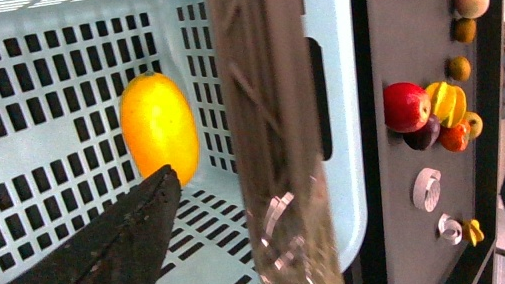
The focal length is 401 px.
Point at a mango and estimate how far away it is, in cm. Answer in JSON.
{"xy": [159, 128], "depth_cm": 32.8}
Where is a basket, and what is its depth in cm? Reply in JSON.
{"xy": [69, 7], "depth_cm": 32.0}
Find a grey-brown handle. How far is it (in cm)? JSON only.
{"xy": [249, 57], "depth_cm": 7.1}
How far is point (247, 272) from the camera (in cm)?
32.9
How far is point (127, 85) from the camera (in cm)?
34.3
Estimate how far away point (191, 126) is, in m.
0.36
